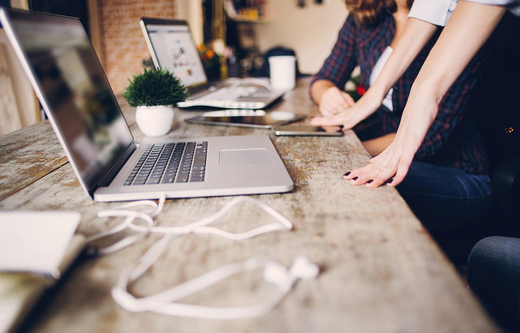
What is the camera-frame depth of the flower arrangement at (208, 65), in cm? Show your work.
Opposite edges: (204, 44), (217, 80)
True size parallel to the image plane ≈ 23.0 cm
Size in the image = √((217 − 204)² + (80 − 44)²) = 38 px
Focal length ≈ 330 px
Depth = focal length × true size ÷ size in the image = 330 × 23.0 ÷ 38 = 199.7 cm
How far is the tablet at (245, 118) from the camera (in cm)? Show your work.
Opposite edges: (194, 116), (299, 121)
True size parallel to the image plane ≈ 34.2 cm
Size in the image = √((299 − 194)² + (121 − 116)²) = 105 px
Depth = focal length × true size ÷ size in the image = 330 × 34.2 ÷ 105 = 107.5 cm
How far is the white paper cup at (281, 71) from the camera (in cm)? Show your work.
Opposite edges: (282, 55), (282, 90)
True size parallel to the image plane ≈ 18.5 cm
Size in the image = 90 − 55 = 35 px
Depth = focal length × true size ÷ size in the image = 330 × 18.5 ÷ 35 = 174.4 cm
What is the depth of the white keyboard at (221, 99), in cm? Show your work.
Opposite edges: (177, 104), (265, 104)
True size parallel to the image plane ≈ 32.3 cm
Size in the image = 265 − 177 = 88 px
Depth = focal length × true size ÷ size in the image = 330 × 32.3 ÷ 88 = 121.1 cm
